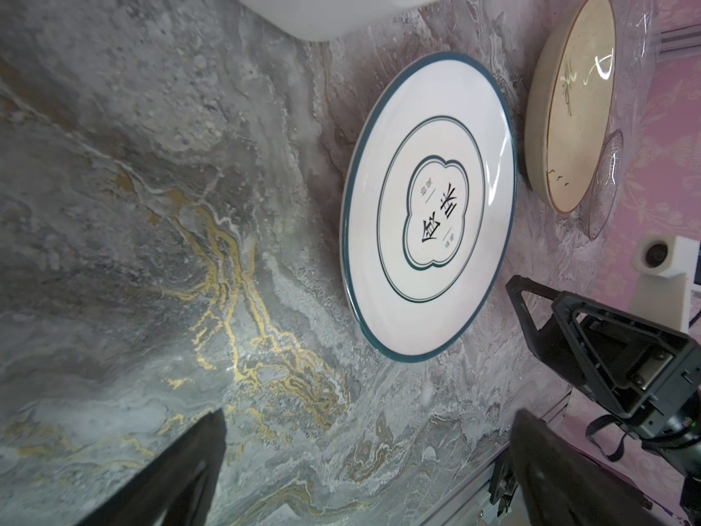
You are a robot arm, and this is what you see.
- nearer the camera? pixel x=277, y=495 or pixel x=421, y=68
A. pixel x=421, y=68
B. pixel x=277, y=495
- A. pixel x=421, y=68
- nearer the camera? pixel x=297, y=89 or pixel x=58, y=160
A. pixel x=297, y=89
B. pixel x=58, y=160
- B. pixel x=58, y=160
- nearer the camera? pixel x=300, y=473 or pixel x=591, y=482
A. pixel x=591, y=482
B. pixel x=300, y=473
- A. pixel x=591, y=482
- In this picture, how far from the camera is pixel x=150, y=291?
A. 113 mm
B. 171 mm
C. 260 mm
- A. 113 mm
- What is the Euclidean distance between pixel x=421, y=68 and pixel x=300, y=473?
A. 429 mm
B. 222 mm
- B. 222 mm
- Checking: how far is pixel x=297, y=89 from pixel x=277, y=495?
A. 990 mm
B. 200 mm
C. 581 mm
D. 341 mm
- B. 200 mm
